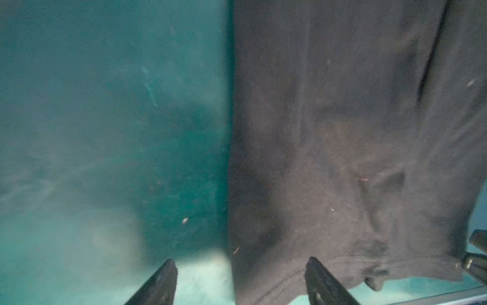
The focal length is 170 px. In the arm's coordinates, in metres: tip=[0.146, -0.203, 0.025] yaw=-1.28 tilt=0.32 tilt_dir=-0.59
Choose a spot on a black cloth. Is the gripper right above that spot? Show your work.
Black cloth: at (357, 170)
Where the gripper would land: (234, 235)
Gap right in the image ≈ 0.083 m
Gap up in the image ≈ 0.035 m
Image right, in the arm's axes = (cos(yaw), sin(yaw)) = (cos(-1.28), sin(-1.28)) = (0.287, -0.958)
Image up, in the arm's axes = (-sin(yaw), cos(yaw)) = (0.958, 0.287)
Move = gap right × image right + gap up × image up = 0.083 × (0.287, -0.958) + 0.035 × (0.958, 0.287) = (0.057, -0.069) m
Target = tip + move = (0.146, -0.203) + (0.057, -0.069) = (0.203, -0.272) m
Distance to move = √(0.057² + (-0.069)²) = 0.089 m
Lined up (within 0.02 m)? 0.089 ≥ 0.02, so no
